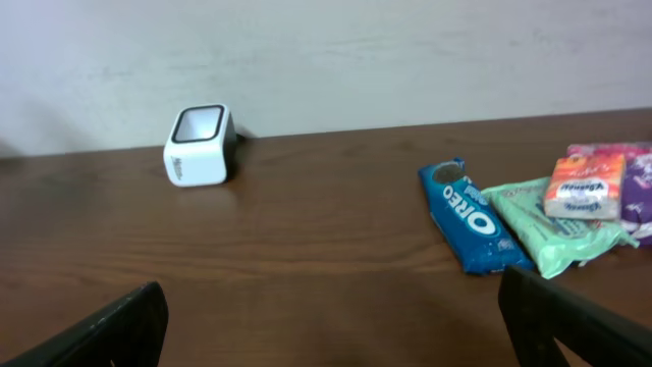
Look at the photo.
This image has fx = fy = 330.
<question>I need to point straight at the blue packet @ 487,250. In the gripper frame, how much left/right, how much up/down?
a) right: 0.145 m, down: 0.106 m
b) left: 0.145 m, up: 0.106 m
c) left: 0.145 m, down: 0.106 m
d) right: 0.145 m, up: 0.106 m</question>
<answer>a) right: 0.145 m, down: 0.106 m</answer>
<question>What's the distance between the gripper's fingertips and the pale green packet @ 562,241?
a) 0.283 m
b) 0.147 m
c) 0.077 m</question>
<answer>a) 0.283 m</answer>
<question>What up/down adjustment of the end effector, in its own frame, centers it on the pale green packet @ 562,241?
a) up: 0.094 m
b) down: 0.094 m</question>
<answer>b) down: 0.094 m</answer>
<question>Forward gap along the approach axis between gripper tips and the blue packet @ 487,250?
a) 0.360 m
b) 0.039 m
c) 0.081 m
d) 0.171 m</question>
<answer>d) 0.171 m</answer>
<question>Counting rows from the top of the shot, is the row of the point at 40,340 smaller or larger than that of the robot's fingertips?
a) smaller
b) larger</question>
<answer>b) larger</answer>
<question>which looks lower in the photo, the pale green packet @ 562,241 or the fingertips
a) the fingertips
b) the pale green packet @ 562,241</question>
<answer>a) the fingertips</answer>
